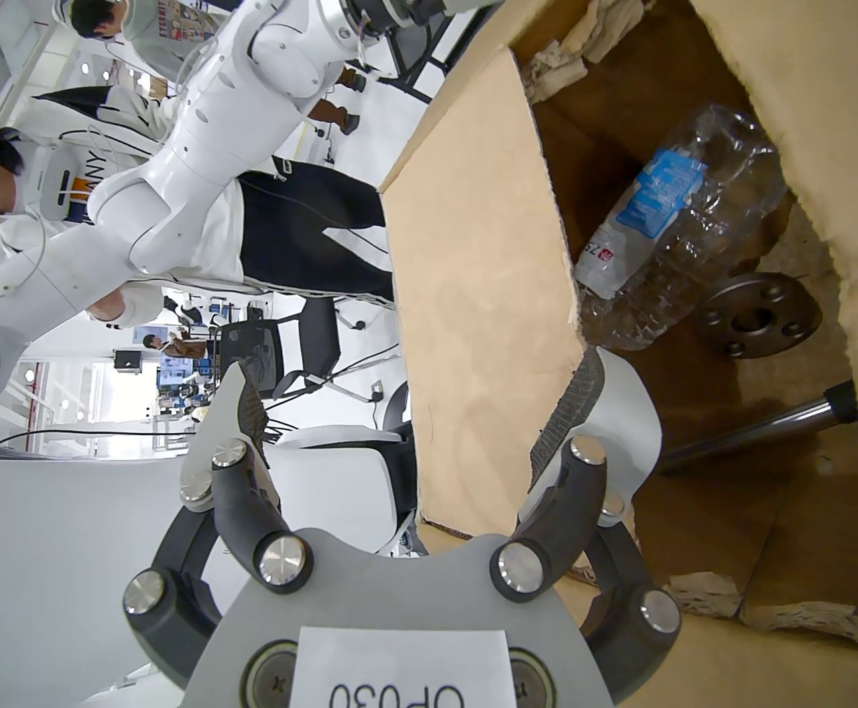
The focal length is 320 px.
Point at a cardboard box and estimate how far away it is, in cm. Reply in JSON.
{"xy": [496, 195], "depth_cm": 15.5}
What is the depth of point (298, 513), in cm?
39.2
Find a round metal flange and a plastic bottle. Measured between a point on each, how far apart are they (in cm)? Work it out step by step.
Round metal flange: at (755, 316), depth ≈ 16.9 cm
Plastic bottle: at (671, 237), depth ≈ 17.6 cm
Gap across the image ≈ 6.7 cm
Depth gap = 17.6 - 16.9 = 0.7 cm
Total distance = √(gap across the image² + depth gap²) = √(6.7² + 0.7²) = 6.7 cm
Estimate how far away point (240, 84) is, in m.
0.311
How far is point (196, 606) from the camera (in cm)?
6.2
